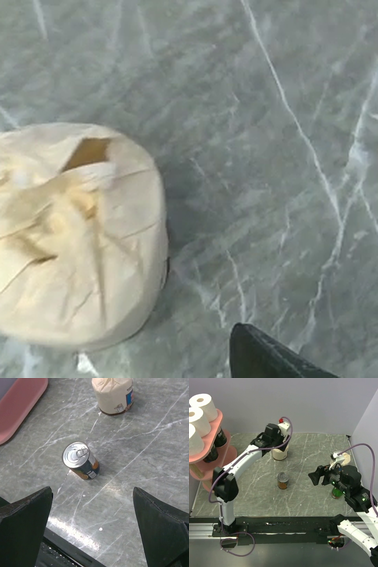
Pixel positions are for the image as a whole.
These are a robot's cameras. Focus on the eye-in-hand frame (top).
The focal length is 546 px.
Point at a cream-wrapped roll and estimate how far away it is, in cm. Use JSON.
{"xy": [59, 236], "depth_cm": 26.1}
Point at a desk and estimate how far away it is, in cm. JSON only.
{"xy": [366, 142], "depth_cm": 37.0}
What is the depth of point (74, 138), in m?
0.254
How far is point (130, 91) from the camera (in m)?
0.401
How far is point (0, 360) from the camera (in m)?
0.381
